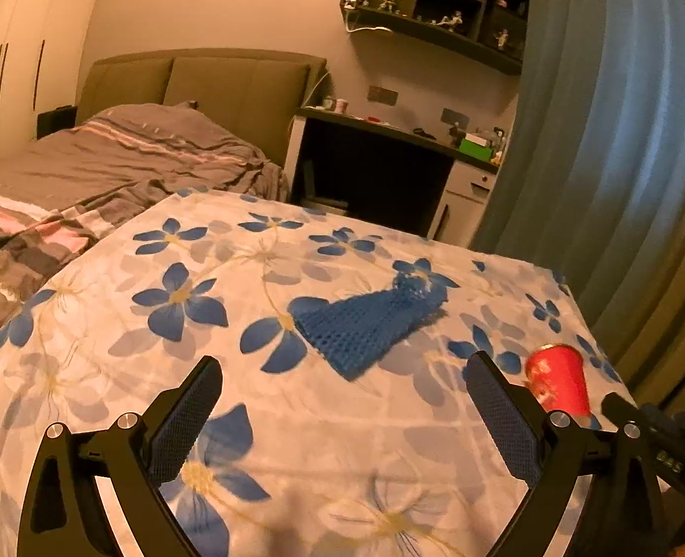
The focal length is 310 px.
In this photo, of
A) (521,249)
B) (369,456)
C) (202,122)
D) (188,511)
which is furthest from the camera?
(202,122)

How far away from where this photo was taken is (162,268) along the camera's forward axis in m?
0.29

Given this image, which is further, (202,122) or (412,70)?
(412,70)

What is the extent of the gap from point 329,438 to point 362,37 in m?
1.88

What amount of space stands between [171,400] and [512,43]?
1.97 metres

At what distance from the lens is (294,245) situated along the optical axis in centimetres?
40.4

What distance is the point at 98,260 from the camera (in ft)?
0.86

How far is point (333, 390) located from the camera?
22.1cm

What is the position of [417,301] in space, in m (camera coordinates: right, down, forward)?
(0.086, 0.027, 0.341)

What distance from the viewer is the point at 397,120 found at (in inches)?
62.61

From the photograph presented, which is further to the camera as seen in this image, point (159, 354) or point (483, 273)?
point (483, 273)

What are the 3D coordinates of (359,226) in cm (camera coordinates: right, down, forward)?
(2.9, -8.9, 51.5)

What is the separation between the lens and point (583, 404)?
7.18 inches

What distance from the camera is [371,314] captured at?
0.992ft

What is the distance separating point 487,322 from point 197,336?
330 mm

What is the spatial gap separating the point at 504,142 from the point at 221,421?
1712 mm

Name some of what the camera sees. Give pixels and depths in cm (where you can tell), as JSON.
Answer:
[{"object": "mesh cloth", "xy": [373, 326]}, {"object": "striped brown blanket", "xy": [100, 167], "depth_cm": 81.8}, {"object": "dark desk", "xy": [388, 172], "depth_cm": 142.0}, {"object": "cup", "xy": [558, 385], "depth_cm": 20.5}]

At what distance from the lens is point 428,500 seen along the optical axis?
0.504ft
